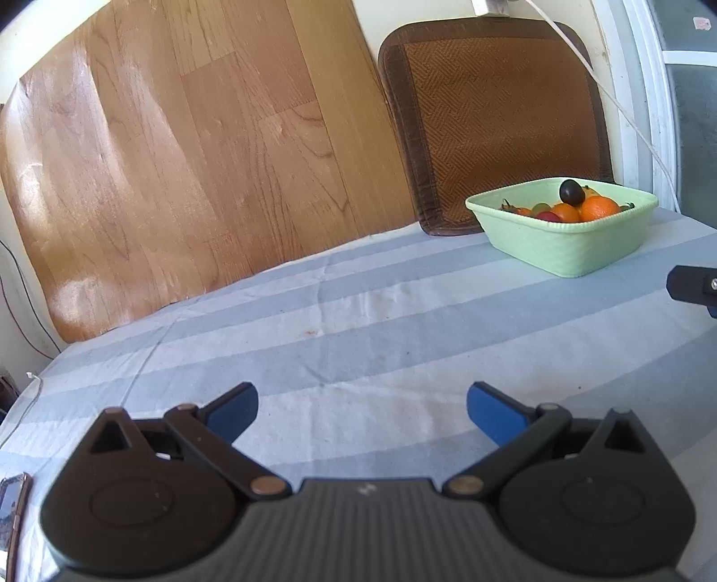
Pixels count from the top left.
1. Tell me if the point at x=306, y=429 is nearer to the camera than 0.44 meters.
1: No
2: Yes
2
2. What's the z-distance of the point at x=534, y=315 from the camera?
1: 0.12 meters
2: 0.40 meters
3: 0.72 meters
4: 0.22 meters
4
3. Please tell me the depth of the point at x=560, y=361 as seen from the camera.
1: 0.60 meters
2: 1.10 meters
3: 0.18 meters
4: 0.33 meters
3
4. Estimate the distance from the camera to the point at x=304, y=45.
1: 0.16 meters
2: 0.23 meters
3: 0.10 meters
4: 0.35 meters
4
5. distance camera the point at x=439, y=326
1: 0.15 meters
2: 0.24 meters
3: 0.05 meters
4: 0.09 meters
2
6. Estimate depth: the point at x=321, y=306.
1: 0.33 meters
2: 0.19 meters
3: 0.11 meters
1
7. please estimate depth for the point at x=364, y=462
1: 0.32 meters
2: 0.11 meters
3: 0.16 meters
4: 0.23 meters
3
